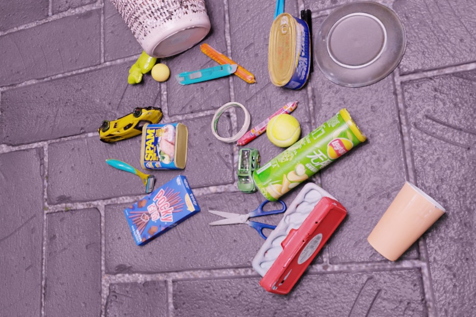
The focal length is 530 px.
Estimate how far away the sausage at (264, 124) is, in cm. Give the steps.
Opposite edges: (237, 145), (297, 102)
Physical size across the view ≈ 15.0 cm
Size in the image = √((297 - 237)² + (145 - 102)²) = 74 px
Distance = focal length × physical size / size in the image = 530 × 15.0 / 74 = 107.4 cm
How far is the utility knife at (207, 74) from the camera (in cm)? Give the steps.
Opposite edges: (178, 80), (237, 67)
Physical size across the view ≈ 12.9 cm
Size in the image = √((237 - 178)² + (80 - 67)²) = 60 px
Distance = focal length × physical size / size in the image = 530 × 12.9 / 60 = 114.0 cm
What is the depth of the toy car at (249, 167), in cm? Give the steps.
Opposite edges: (249, 148), (246, 193)
Physical size across the view ≈ 9.0 cm
Size in the image = √((249 - 246)² + (193 - 148)²) = 45 px
Distance = focal length × physical size / size in the image = 530 × 9.0 / 45 = 106.0 cm
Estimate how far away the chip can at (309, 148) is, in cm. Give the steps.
Opposite edges: (259, 191), (355, 122)
Physical size across the view ≈ 21.9 cm
Size in the image = √((355 - 259)² + (191 - 122)²) = 118 px
Distance = focal length × physical size / size in the image = 530 × 21.9 / 118 = 98.4 cm
